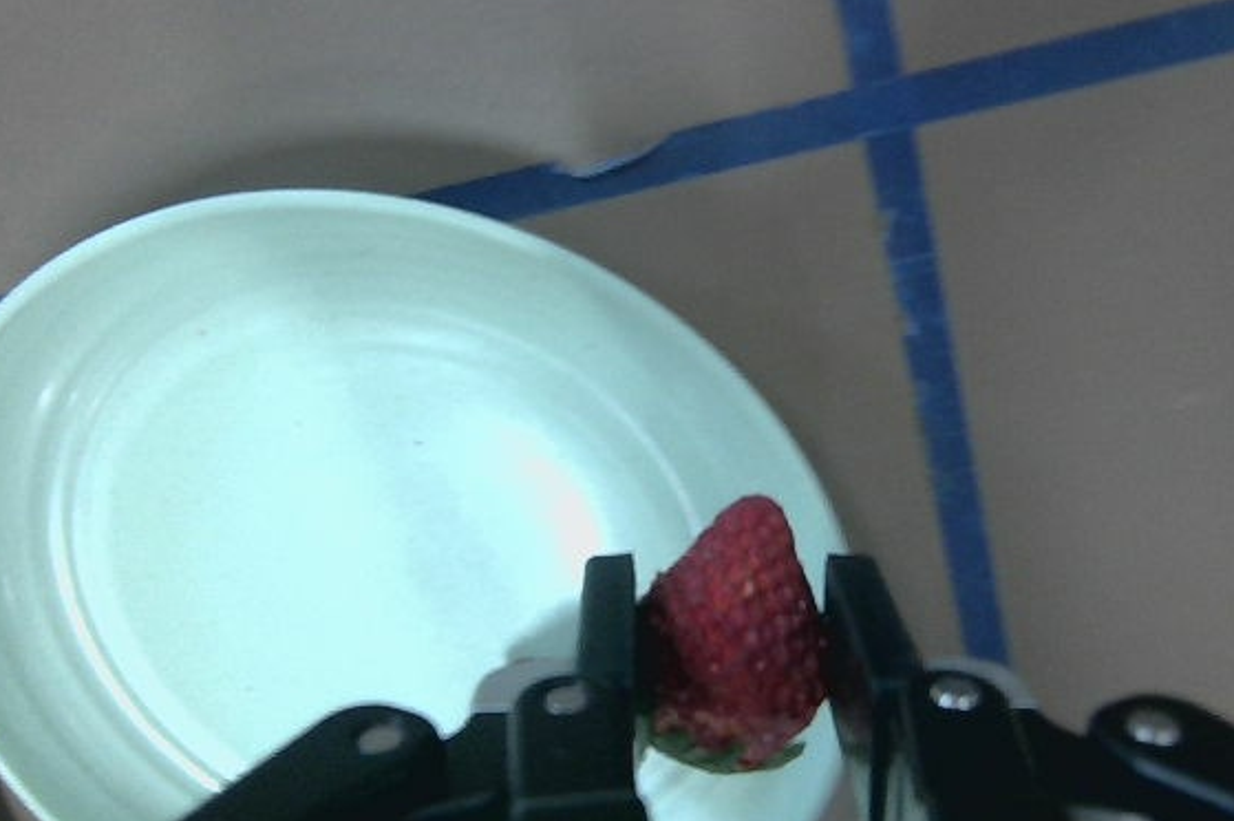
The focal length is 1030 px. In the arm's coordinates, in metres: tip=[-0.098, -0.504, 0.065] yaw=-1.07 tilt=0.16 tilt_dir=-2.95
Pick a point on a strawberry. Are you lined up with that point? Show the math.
Strawberry: at (727, 623)
Where the gripper would land: (734, 617)
Gap right in the picture ≈ -0.001 m
Gap up in the picture ≈ 0.005 m
Picture right, in the arm's axes = (cos(yaw), sin(yaw)) = (cos(-1.07), sin(-1.07)) = (0.480, -0.877)
Picture up, in the arm's axes = (-sin(yaw), cos(yaw)) = (0.877, 0.480)
Move = gap right * picture right + gap up * picture up = -0.001 * (0.480, -0.877) + 0.005 * (0.877, 0.480) = (0.004, 0.003) m
Goal = tip + move = (-0.098, -0.504) + (0.004, 0.003) = (-0.094, -0.501) m
Distance to move = sqrt(0.004^2 + 0.003^2) = 0.005 m
Lined up (within 0.02 m)? 0.005 < 0.02, so yes
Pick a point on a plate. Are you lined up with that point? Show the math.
Plate: at (292, 457)
Where the gripper would land: (734, 617)
Gap right in the picture ≈ -0.095 m
Gap up in the picture ≈ -0.003 m
Picture right, in the arm's axes = (cos(yaw), sin(yaw)) = (cos(-1.07), sin(-1.07)) = (0.480, -0.877)
Picture up, in the arm's axes = (-sin(yaw), cos(yaw)) = (0.877, 0.480)
Move = gap right * picture right + gap up * picture up = -0.095 * (0.480, -0.877) + (-0.003) * (0.877, 0.480) = (-0.048, 0.082) m
Goal = tip + move = (-0.098, -0.504) + (-0.048, 0.082) = (-0.146, -0.422) m
Distance to move = sqrt((-0.048)^2 + 0.082^2) = 0.095 m
Lined up (within 0.02 m)? 0.095 >= 0.02, so no
